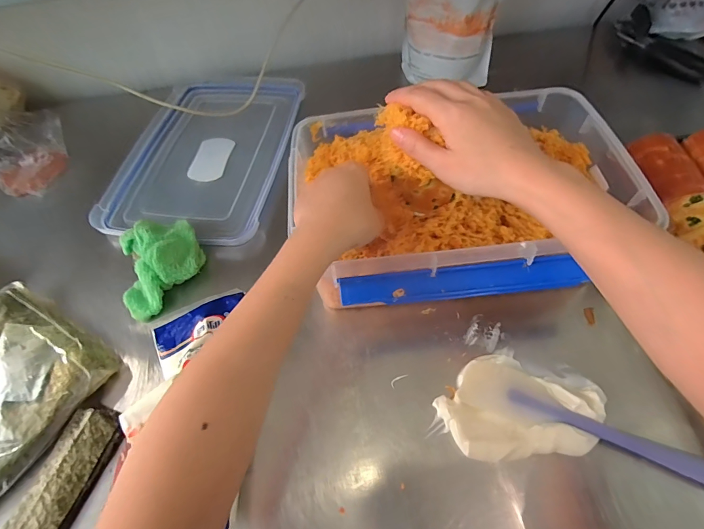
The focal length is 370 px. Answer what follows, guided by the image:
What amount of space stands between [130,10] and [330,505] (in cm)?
79.2

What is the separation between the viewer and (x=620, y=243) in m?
0.244

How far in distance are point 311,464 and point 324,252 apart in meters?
0.217

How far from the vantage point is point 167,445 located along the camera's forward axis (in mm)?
200

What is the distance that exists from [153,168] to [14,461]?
0.422 meters

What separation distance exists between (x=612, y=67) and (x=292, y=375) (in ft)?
2.828

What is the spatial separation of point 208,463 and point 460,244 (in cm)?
28.6

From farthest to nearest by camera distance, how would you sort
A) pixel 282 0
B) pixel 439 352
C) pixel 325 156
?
pixel 282 0 → pixel 325 156 → pixel 439 352

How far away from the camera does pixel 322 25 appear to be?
73.1 cm

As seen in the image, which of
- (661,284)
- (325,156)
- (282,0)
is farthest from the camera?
(282,0)

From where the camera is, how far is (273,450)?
36.1 cm

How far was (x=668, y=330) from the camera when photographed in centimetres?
23.5

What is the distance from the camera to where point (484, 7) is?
55.9 centimetres

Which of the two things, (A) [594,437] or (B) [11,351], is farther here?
(B) [11,351]

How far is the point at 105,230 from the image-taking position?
53.3 centimetres

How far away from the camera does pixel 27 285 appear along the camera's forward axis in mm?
473

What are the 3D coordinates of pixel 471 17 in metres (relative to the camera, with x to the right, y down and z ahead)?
(0.183, -0.377, 0.566)

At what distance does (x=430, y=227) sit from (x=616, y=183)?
0.727 feet

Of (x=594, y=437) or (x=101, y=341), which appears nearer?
(x=594, y=437)

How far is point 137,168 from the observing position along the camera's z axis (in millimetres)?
597

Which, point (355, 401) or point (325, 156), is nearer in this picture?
point (355, 401)

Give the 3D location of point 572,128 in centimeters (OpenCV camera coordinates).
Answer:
(28.6, -17.5, 48.0)

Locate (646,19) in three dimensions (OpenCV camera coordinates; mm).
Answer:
(543, -450, 685)
